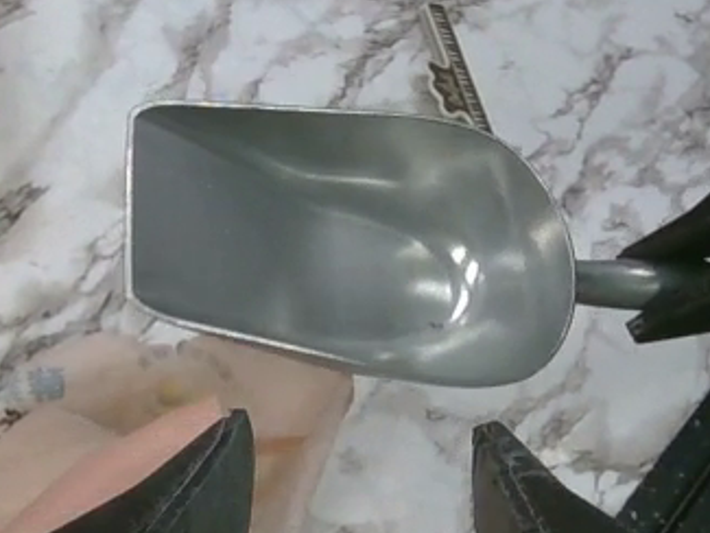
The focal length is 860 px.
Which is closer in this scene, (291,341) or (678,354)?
(291,341)

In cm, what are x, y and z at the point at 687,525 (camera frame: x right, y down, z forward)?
(20.9, 16.3, 51.7)

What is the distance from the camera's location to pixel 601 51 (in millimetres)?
651

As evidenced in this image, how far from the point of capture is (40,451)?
22.3 cm

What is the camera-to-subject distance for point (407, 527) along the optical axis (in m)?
0.479

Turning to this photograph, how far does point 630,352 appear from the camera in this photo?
21.91 inches

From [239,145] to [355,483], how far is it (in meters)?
0.284

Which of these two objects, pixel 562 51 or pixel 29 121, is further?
pixel 562 51

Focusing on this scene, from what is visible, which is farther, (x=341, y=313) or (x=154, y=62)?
(x=154, y=62)

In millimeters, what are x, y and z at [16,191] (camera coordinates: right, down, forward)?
(-193, -42, 502)

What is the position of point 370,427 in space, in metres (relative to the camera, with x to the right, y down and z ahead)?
(0.009, 0.094, 0.496)

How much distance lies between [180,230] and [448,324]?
0.307 feet

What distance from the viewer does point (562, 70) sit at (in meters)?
0.635

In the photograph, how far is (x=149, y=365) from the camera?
302mm

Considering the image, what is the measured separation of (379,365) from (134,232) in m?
0.083

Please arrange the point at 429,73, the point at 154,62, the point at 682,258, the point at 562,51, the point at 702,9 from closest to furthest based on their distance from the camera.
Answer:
the point at 682,258 → the point at 154,62 → the point at 429,73 → the point at 562,51 → the point at 702,9

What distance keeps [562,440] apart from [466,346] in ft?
0.911

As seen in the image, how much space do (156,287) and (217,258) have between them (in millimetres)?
21

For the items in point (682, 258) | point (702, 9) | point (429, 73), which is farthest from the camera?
point (702, 9)

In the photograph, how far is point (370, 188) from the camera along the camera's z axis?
275mm

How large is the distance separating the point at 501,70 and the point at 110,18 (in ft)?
0.877

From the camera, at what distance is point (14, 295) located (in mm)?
479

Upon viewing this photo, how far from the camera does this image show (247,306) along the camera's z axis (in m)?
0.249
